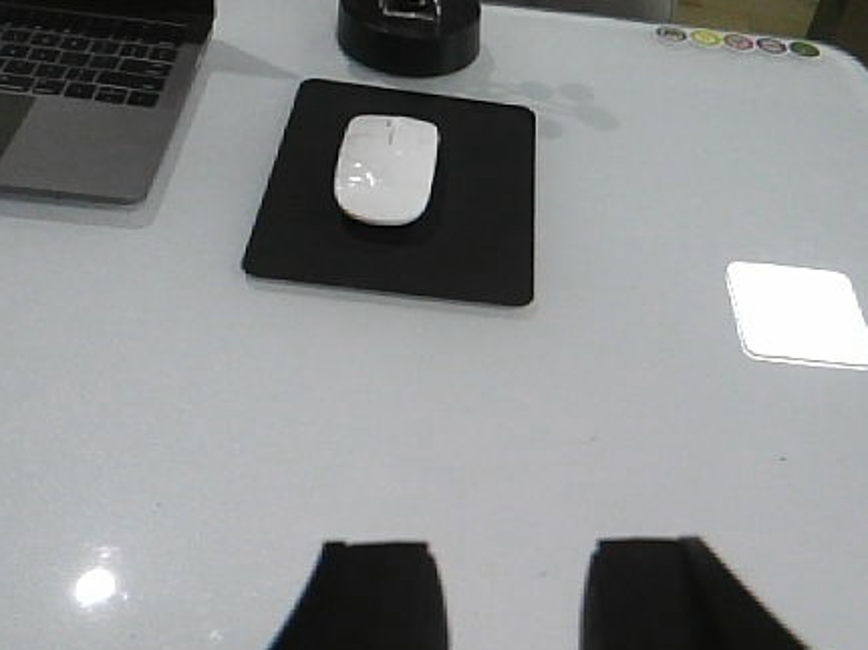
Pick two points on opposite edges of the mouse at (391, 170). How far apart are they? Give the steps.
True size: about 5.7 cm
Opposite edges: (336, 162), (432, 177)
Size in the image = sqrt((432 - 336)^2 + (177 - 162)^2) = 97 px
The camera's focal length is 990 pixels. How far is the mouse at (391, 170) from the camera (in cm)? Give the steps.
Depth = focal length * true size / size in the image = 990 * 5.7 / 97 = 58.2 cm
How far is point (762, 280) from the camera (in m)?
0.600
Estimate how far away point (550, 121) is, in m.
0.693
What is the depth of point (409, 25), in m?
0.701
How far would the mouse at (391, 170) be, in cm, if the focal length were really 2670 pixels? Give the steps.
Depth = focal length * true size / size in the image = 2670 * 5.7 / 97 = 156.9 cm
